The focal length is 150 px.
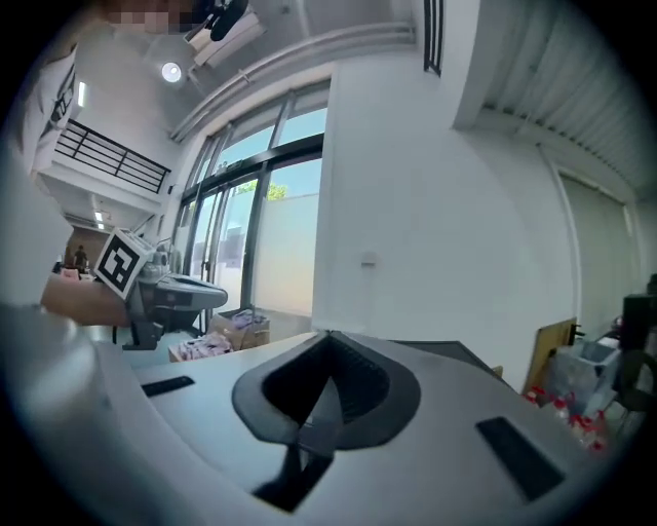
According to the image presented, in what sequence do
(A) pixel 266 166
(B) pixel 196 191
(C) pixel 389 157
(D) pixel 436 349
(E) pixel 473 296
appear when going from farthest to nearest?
(B) pixel 196 191 > (A) pixel 266 166 > (C) pixel 389 157 > (E) pixel 473 296 > (D) pixel 436 349

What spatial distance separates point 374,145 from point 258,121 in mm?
2759

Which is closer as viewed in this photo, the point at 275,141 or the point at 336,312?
the point at 336,312

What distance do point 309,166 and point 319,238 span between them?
1156 mm

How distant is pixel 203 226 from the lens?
2.218 m

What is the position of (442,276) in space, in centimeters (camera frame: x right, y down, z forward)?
(71.1, 12.0, 85.9)

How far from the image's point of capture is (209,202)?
226.4cm

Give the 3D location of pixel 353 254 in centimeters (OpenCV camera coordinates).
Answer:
(15.3, -2.7, 105.2)

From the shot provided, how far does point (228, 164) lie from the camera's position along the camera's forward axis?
220.4 centimetres

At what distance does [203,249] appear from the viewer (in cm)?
211.9

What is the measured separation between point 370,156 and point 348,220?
0.590 m

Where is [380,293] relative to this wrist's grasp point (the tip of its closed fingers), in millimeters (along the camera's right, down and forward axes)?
(324, 175, 857)

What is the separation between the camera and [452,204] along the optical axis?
891 millimetres

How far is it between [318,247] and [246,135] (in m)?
2.998

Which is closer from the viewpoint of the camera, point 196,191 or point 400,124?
point 400,124

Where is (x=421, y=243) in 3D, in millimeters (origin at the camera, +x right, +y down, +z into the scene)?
(589, -92, 927)

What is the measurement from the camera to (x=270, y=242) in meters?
1.706

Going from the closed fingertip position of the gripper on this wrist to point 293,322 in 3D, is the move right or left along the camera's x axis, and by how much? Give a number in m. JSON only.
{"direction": "left", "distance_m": 0.401}

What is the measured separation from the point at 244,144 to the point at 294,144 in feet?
4.411

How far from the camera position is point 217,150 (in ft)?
8.345

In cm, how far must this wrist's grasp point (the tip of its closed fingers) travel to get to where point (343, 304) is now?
95.9

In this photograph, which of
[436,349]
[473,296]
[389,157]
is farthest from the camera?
[389,157]

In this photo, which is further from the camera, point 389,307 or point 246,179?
point 246,179

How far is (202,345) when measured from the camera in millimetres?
861

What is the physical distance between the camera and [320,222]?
1.162 meters

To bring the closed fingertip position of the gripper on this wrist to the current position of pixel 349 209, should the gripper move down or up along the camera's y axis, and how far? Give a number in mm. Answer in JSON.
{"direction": "up", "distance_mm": 415}

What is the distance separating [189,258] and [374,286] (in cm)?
311.0
